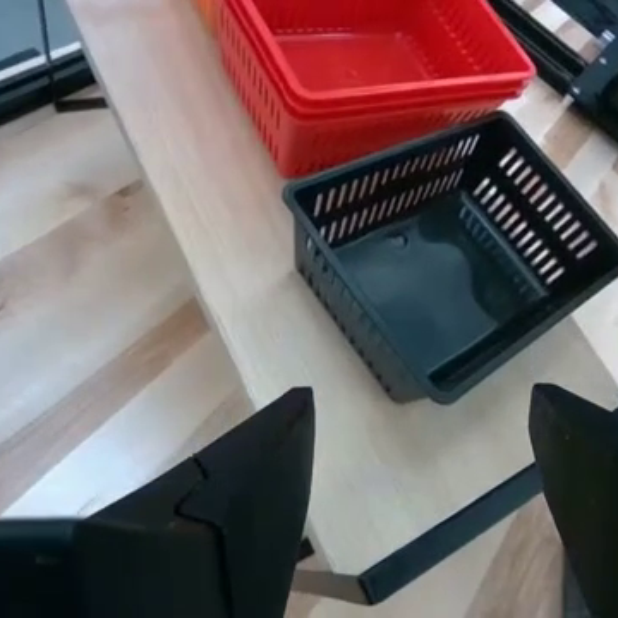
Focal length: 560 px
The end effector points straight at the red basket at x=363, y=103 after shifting 0.6 inches left and 2.3 inches up.
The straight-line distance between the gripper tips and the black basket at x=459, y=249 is 8.9 inches.
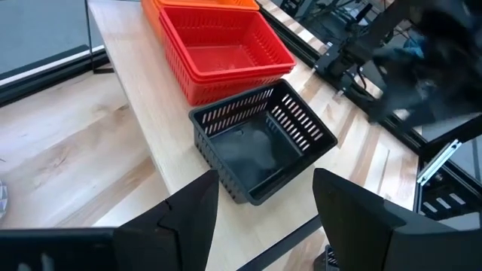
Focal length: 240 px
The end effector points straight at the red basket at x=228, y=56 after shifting 1.3 inches left and 1.8 inches up.
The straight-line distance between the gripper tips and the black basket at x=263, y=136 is 8.9 inches.
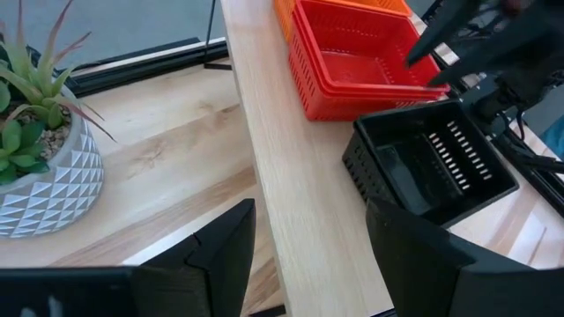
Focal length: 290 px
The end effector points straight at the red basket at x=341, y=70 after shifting 2.3 inches right and 1.6 inches up.
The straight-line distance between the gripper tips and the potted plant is 9.2 inches.
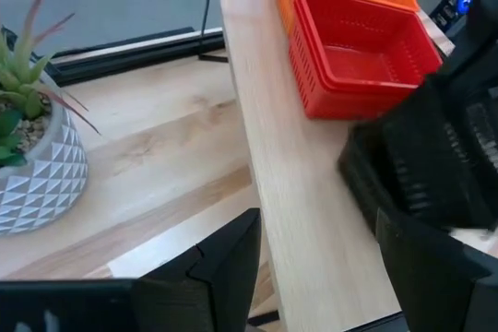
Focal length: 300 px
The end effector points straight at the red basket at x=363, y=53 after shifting 3.1 inches right and 2.5 inches up.
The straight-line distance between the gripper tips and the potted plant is 9.2 inches.
